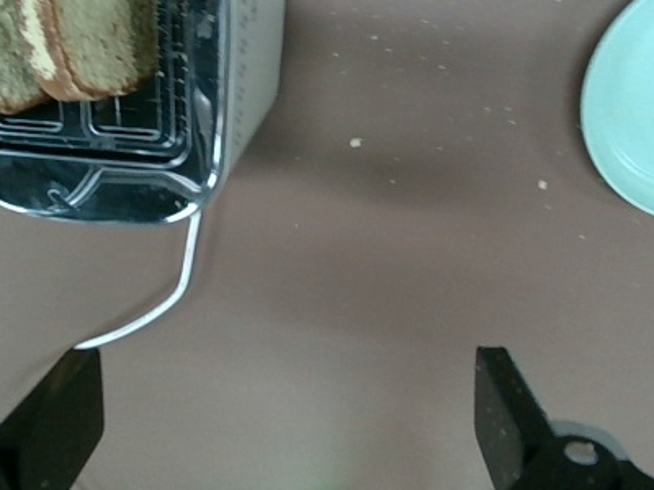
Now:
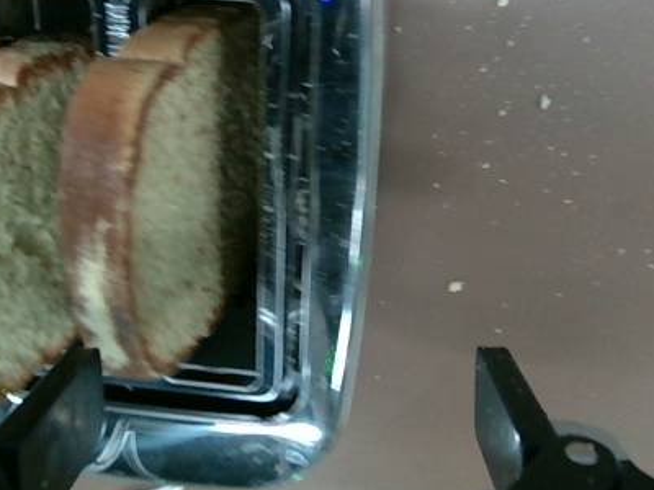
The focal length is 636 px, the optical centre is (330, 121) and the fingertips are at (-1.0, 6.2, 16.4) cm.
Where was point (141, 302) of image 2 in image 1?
[63, 27]
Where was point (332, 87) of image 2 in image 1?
out of view
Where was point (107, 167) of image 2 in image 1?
out of view
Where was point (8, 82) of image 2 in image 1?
out of view
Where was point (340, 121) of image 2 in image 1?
out of view
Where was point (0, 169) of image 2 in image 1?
out of view
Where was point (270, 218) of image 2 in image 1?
[161, 0]
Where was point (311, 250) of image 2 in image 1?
[189, 24]
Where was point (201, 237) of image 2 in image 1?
[114, 15]
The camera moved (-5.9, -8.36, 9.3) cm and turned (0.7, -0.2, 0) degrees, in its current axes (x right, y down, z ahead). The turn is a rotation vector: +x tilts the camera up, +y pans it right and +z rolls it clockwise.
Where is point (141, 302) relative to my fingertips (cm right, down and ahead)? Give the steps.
Same point in image 1: (63, 27)
Lens distortion: small
With the camera's turn undone = (63, 27) rotated by (-0.7, 0.2, 0) degrees = (66, 35)
Shift in y = 35 - 302 = -267 px
Pixels from centre = 35 - 121 = -86 px
Depth = (focal length × move down - pixels from centre × move ahead) / shift = (636 × (-8.36) - (-86) × 9.3) / (-267) = (-5316.96 - (-799.8)) / (-267) = -4517.16 / (-267) = 16.9 cm
Right of the camera = (x - centre x) × depth / focal length = (141 - 330) × 16.9 / 636 = -5.0 cm
Down from the camera = (y - centre y) × depth / focal length = (302 - 121) × 16.9 / 636 = 4.8 cm
From the fingertips = (right, down, depth) - fingertips = (-5.0, 4.8, 16.9) - (-1.0, 6.2, 16.4) = (-4.0, -1.4, 0.5) cm
Would closing now pinch that exact spot? maybe
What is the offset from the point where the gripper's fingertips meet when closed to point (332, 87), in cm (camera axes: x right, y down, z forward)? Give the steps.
Same point in image 1: out of view, so can't triangulate
Estimated depth ≈ 18.7 cm
Right of the camera = (x - centre x) × depth / focal length = (332 - 330) × 18.7 / 636 = 0.1 cm
Down from the camera = (y - centre y) × depth / focal length = (87 - 121) × 18.7 / 636 = -1.0 cm
From the fingertips = (right, down, depth) - fingertips = (0.1, -1.0, 18.7) - (-1.0, 6.2, 16.4) = (1.1, -7.2, 2.3) cm
Would closing now pinch that exact spot? no
